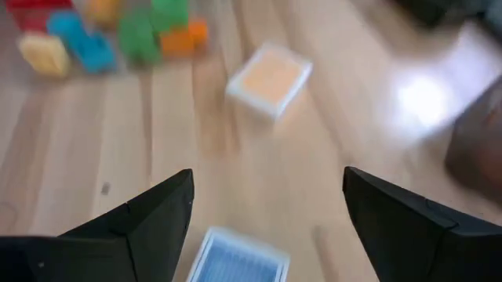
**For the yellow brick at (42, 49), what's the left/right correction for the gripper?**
left: 22cm

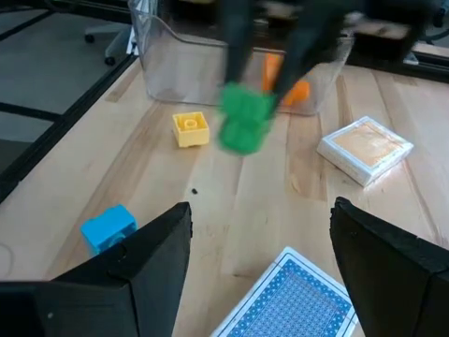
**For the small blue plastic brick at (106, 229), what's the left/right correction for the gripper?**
left: 10cm

